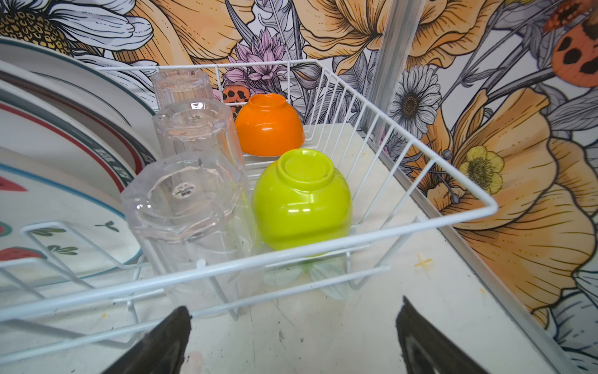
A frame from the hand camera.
> Suppose the watermelon plate at (x=48, y=194) doesn't move. Would the overturned orange bowl at (x=268, y=126) have to travel farther from the camera or closer to the camera to reach it?
closer
> right or left: where does the overturned orange bowl at (x=268, y=126) have to go to get to the watermelon plate at (x=48, y=194)?
left
> On the screen, to get to the overturned orange bowl at (x=268, y=126), which vertical direction does the watermelon plate at (x=48, y=194) need to take?
up
